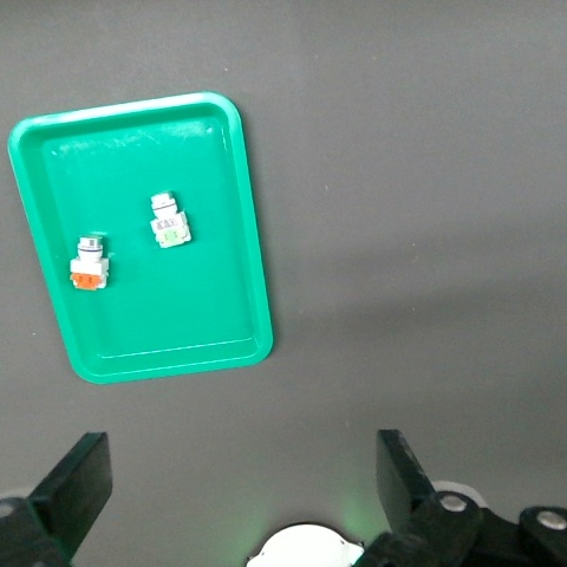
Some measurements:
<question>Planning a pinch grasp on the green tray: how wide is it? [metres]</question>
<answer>0.262</answer>
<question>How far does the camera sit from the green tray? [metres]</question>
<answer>0.597</answer>
